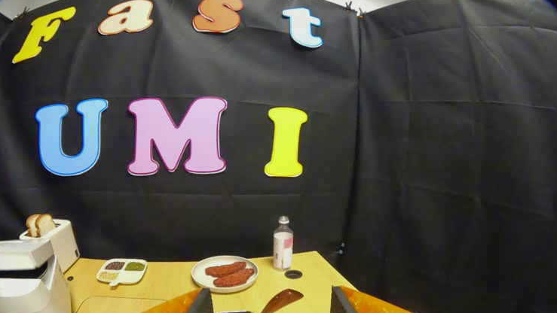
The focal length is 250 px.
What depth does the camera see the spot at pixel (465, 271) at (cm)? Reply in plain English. From the viewpoint of this photo, the spot at pixel (465, 271) is 56.8 centimeters away.
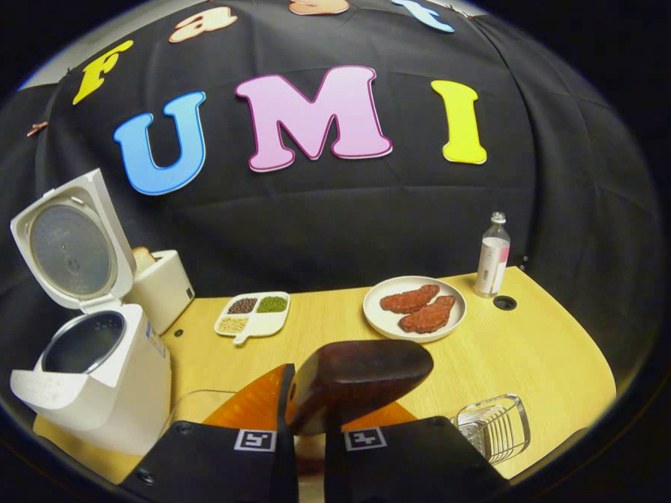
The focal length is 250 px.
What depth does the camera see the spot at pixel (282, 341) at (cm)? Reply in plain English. From the viewpoint of this photo, the spot at pixel (282, 341) is 41.2 centimeters away.
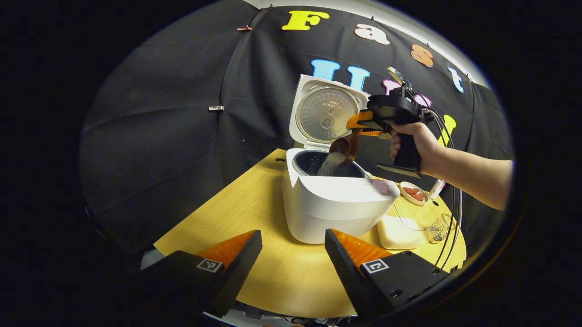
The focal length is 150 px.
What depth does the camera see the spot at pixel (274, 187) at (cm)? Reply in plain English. From the viewpoint of this photo, the spot at pixel (274, 187) is 48.8 centimeters away.
